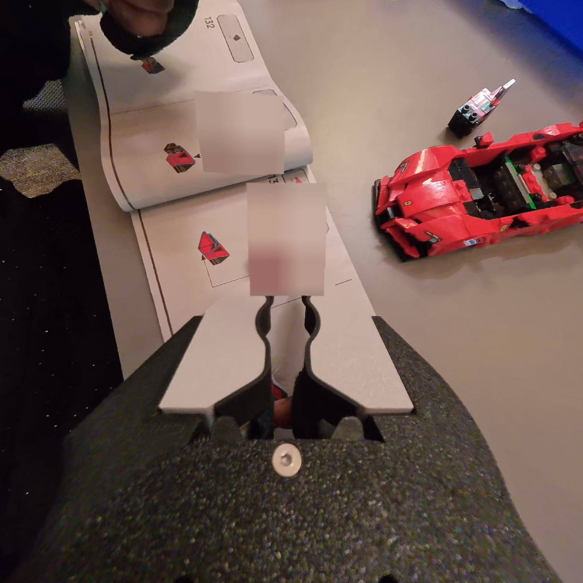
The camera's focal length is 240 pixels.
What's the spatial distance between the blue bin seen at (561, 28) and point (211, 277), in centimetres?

37.2

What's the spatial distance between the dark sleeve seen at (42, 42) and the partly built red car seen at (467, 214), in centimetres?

29.4

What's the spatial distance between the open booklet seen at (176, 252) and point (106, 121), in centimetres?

10.6

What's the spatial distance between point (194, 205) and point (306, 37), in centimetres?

18.5

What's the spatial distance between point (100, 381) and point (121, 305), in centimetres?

4.4

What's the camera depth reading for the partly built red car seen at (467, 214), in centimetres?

15.0

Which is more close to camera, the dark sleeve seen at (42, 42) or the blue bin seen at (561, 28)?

dark sleeve

